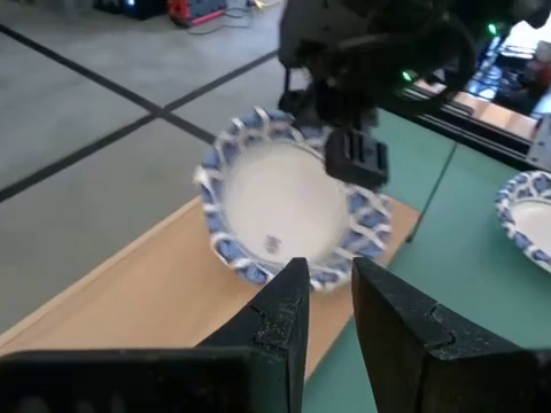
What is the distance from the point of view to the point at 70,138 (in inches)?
77.98

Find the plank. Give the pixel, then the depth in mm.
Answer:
(155, 299), 335 mm

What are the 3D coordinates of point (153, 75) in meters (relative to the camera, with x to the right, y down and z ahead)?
(-0.816, -0.882, 2.544)

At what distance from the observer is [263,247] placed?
1.166 feet

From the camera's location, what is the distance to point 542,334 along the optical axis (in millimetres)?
369

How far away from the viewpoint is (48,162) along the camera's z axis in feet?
6.007

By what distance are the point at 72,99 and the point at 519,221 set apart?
8.012 ft

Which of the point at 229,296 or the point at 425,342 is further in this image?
the point at 229,296

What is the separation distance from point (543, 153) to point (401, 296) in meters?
0.644

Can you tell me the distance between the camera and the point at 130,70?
2.576 metres

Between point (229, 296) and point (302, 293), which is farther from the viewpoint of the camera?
point (229, 296)

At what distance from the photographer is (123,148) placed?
193.8cm

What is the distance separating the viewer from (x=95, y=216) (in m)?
1.587

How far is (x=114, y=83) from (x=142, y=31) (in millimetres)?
926

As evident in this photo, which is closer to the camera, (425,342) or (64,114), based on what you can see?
(425,342)

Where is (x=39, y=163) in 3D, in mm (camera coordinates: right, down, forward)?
(-1119, -204, 1821)

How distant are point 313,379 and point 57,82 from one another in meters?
2.670

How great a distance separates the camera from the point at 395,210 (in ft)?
1.407
